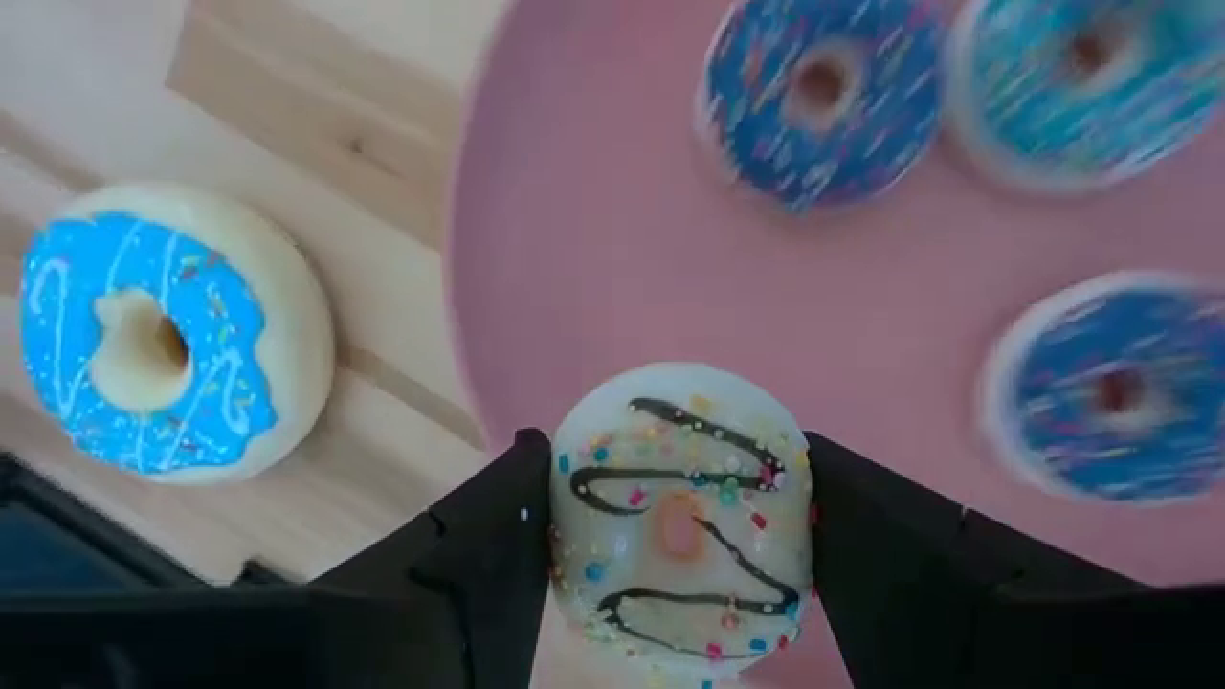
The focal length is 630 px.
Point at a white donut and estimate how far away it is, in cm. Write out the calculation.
Location: (682, 479)
Endpoints: (554, 520), (808, 520)
Size in the image = 808 - 554 = 254 px
True size ≈ 3.7 cm
Depth = focal length * true size / size in the image = 630 * 3.7 / 254 = 9.2 cm
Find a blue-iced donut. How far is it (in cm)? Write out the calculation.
Location: (818, 96)
Endpoints: (697, 107), (938, 107)
Size in the image = 938 - 697 = 241 px
True size ≈ 4.7 cm
Depth = focal length * true size / size in the image = 630 * 4.7 / 241 = 12.3 cm
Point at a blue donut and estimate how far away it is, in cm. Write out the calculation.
Location: (96, 257)
Endpoints: (127, 213), (162, 475)
Size in the image = sqrt((162 - 127)^2 + (475 - 213)^2) = 264 px
True size ≈ 6.7 cm
Depth = focal length * true size / size in the image = 630 * 6.7 / 264 = 16.0 cm
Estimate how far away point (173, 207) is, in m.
0.15
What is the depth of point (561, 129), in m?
0.14
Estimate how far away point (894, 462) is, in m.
0.15
